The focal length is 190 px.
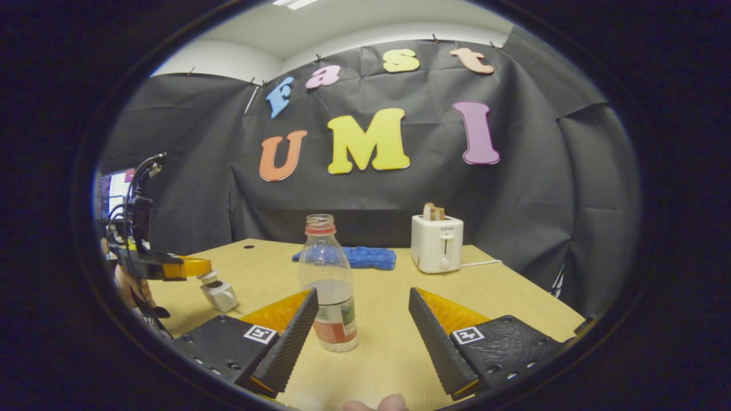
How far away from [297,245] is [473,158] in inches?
35.51

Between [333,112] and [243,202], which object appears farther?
[243,202]

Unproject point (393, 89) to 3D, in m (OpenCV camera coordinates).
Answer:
(0.137, -0.686, 0.729)

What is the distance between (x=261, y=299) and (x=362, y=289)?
0.259 m

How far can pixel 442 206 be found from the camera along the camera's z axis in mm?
671

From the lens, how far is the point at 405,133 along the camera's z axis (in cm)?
69.8

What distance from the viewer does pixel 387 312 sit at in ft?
1.025

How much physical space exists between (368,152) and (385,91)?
1.345ft

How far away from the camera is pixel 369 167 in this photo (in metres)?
0.752

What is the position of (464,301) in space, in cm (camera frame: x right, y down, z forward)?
(21.1, 22.4, 30.7)

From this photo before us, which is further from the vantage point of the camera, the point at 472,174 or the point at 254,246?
the point at 254,246

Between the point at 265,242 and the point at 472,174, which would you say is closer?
the point at 472,174

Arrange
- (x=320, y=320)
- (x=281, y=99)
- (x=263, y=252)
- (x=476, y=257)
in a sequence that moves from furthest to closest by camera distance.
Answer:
(x=281, y=99) → (x=263, y=252) → (x=476, y=257) → (x=320, y=320)

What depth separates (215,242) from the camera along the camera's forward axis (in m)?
0.919

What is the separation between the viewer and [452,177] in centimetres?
63.8

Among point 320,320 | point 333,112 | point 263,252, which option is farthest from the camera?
point 333,112

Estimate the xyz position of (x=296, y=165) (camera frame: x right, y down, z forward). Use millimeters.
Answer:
(-363, -257, 869)

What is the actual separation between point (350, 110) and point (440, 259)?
2.772 ft

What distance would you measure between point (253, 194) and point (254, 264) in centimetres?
58.0

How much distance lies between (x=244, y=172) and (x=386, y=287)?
114.9cm

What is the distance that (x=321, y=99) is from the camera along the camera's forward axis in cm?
86.3

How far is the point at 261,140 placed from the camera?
3.231ft

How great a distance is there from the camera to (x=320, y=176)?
2.700ft
